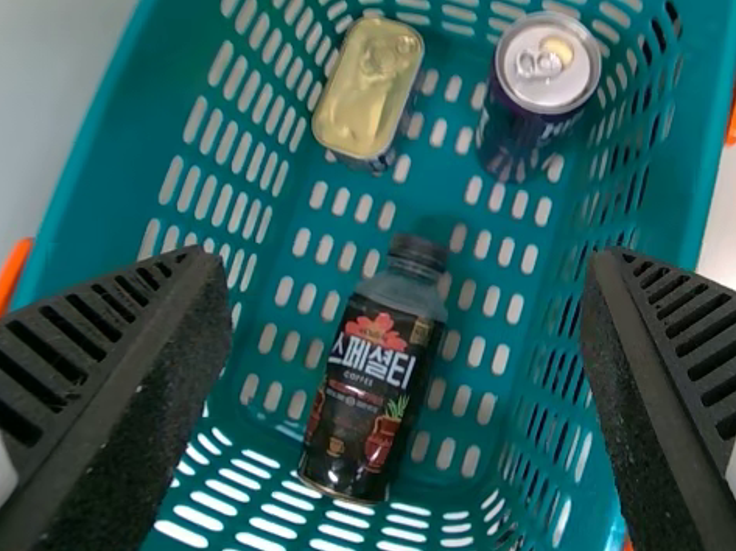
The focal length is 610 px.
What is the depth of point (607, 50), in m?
0.399
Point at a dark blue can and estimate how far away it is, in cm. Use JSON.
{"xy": [545, 73], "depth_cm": 31.1}
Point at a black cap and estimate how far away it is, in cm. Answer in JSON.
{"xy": [410, 248], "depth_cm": 39.3}
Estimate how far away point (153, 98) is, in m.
0.281
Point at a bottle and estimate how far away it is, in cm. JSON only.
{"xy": [389, 333], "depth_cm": 36.9}
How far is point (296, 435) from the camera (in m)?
0.425
